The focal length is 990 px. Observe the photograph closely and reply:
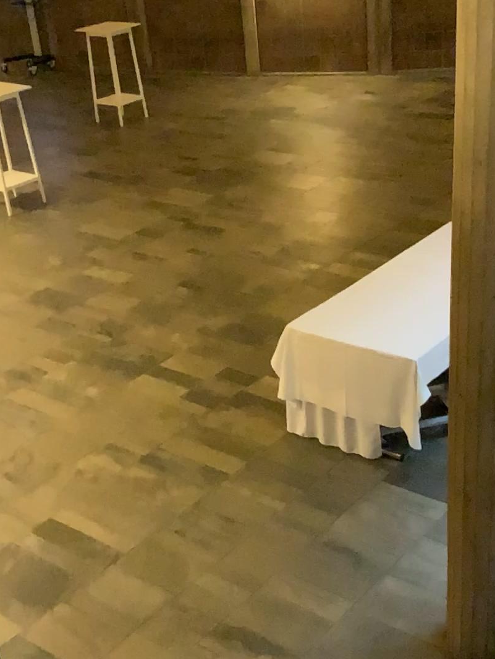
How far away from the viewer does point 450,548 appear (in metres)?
3.89

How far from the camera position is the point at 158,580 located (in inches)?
193

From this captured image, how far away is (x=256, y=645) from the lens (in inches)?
171

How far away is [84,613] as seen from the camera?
4.70m

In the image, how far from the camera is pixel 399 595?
463cm
